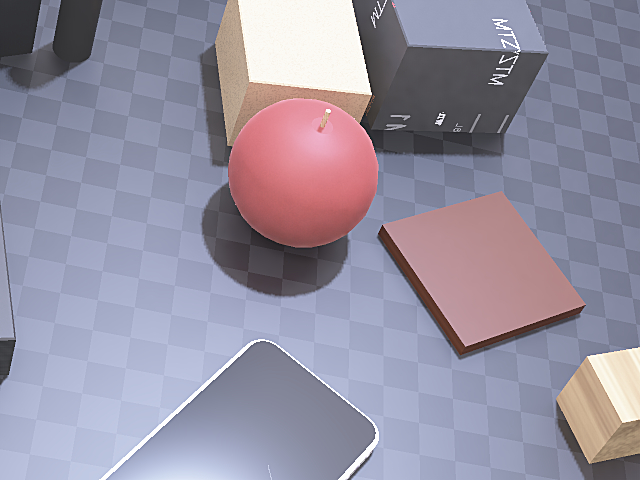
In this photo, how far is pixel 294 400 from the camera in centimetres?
63.8

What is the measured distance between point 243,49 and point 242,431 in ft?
0.67

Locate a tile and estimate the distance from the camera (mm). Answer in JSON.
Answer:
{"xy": [481, 271], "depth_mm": 721}

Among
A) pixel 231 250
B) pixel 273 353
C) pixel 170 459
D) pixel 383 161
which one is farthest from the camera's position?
pixel 383 161

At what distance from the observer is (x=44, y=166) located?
2.278 feet

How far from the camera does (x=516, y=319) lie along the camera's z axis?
70.7 centimetres

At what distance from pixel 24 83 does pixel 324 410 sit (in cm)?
23.5

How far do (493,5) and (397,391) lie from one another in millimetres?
229

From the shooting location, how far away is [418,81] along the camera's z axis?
29.59 inches

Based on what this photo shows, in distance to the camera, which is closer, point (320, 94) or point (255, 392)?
point (255, 392)

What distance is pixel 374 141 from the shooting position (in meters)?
0.77

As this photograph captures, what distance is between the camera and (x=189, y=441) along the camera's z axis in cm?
60.9

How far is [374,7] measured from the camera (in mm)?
769

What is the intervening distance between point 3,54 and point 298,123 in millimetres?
170

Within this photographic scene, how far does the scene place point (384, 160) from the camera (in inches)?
30.05

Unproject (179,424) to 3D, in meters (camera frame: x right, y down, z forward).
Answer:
(-0.060, 0.079, 0.613)

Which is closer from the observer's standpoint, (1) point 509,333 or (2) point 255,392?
(2) point 255,392

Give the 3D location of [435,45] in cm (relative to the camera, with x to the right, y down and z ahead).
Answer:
(5.9, -10.0, 73.4)
